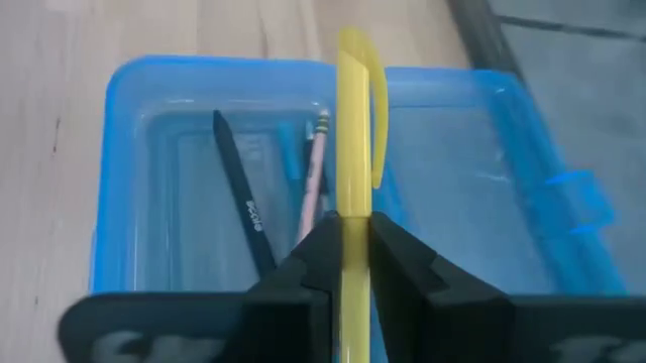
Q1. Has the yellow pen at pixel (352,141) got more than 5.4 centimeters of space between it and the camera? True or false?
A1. True

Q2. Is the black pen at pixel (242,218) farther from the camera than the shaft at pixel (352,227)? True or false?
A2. True

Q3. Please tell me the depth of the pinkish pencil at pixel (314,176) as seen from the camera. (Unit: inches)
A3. 8.5 inches

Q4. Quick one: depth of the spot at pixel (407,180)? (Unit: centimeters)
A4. 23.8 centimeters

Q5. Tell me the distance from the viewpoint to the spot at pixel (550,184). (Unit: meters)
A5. 0.239 meters

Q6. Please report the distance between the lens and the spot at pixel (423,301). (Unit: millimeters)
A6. 60 millimeters

